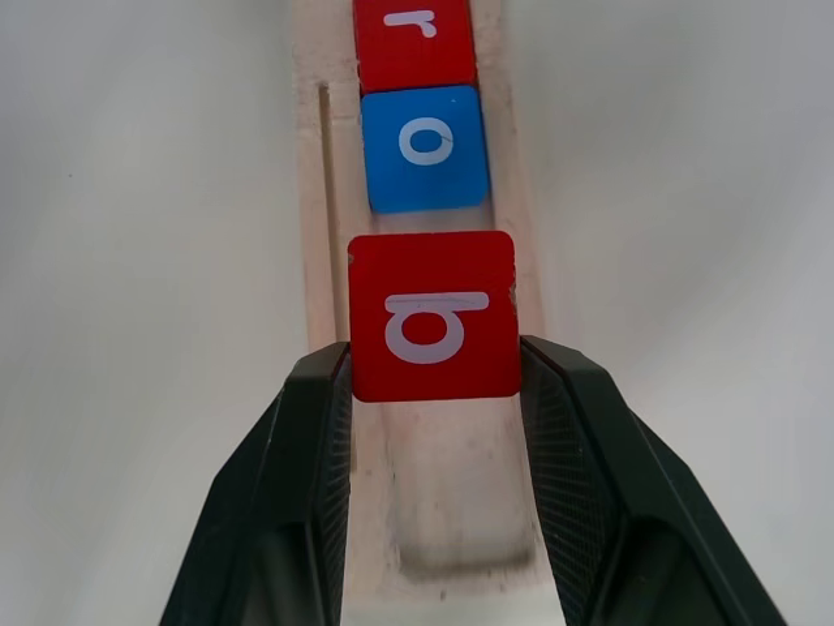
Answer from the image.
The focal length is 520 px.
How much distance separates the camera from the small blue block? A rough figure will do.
About 0.13 meters.

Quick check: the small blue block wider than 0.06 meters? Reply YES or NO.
NO.

